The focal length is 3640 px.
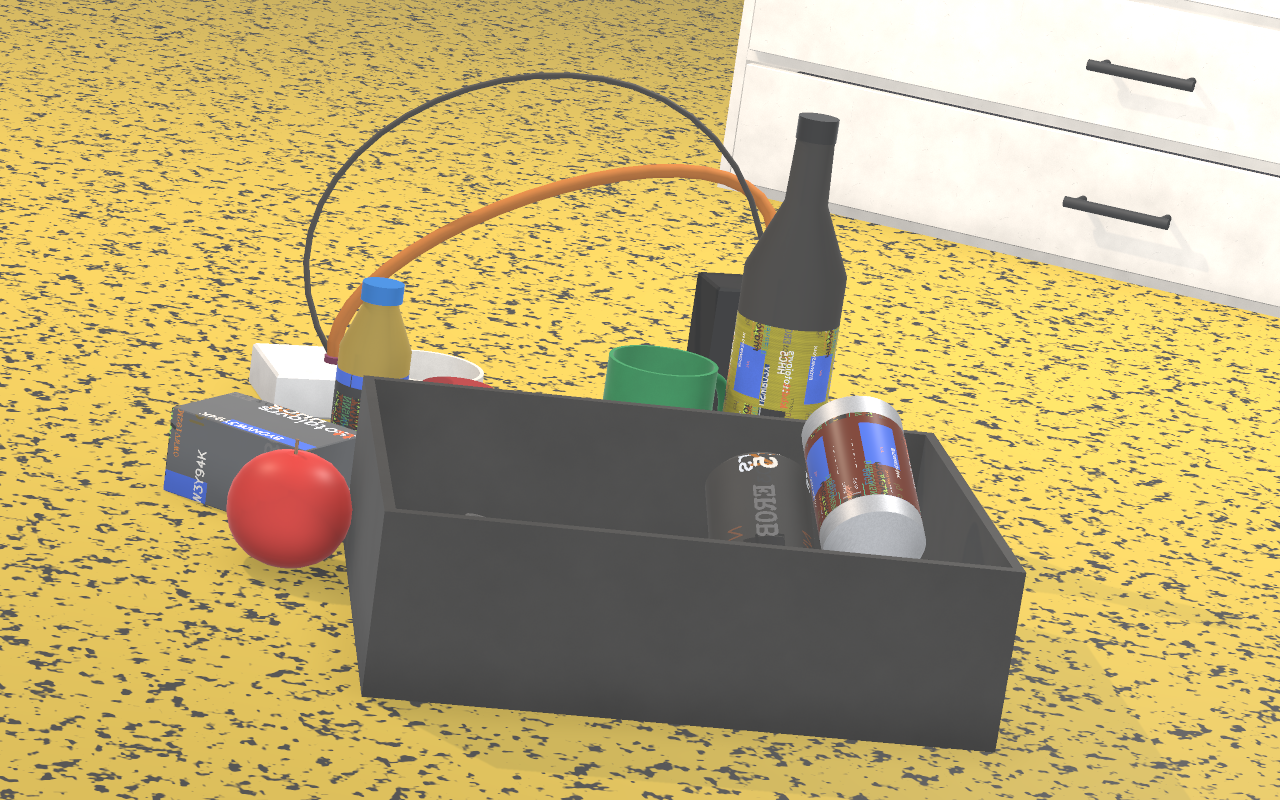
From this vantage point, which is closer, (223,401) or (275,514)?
(275,514)

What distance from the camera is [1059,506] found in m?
2.845

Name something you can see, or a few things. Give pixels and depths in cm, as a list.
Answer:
- bottle (862, 479): 231.7 cm

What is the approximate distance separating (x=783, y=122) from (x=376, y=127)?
44.3cm

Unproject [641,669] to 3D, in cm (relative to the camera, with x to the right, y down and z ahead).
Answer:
(0.1, 16.6, 224.7)

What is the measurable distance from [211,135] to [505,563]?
1.594 m

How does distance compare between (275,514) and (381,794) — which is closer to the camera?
(381,794)

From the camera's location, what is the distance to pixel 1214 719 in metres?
2.409

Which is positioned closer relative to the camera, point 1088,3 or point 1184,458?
point 1184,458

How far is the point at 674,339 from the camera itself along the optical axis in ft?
10.441

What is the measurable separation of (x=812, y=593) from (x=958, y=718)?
128 millimetres

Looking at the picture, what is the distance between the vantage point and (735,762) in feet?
7.254

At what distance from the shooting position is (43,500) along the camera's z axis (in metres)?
2.513

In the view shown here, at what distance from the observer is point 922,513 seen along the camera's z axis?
8.275ft

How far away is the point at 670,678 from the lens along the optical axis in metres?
2.251

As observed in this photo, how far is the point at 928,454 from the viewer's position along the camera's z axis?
2522 millimetres

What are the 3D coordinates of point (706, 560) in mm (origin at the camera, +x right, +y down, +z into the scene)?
(41, 98, 2232)

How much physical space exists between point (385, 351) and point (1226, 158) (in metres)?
1.282
